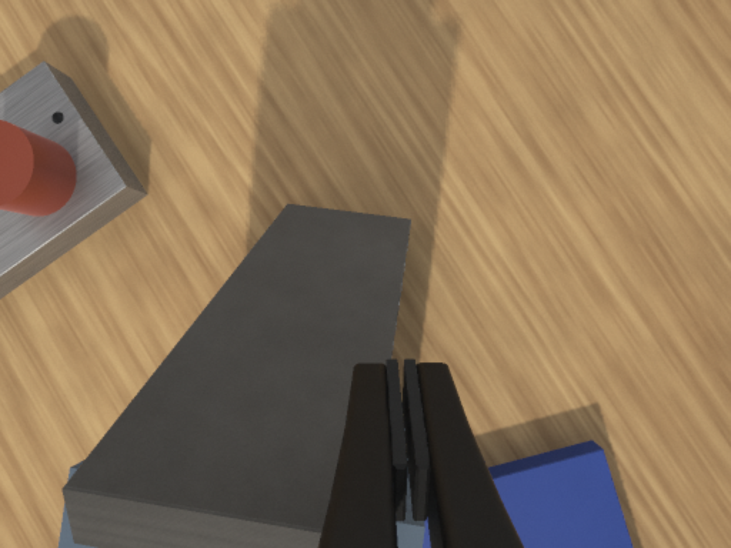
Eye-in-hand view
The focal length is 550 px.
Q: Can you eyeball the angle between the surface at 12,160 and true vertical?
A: about 90°
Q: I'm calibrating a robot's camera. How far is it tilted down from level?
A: about 86°
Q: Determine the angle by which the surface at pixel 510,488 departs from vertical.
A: about 90°
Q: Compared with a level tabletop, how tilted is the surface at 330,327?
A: about 62°
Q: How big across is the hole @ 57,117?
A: about 6 millimeters
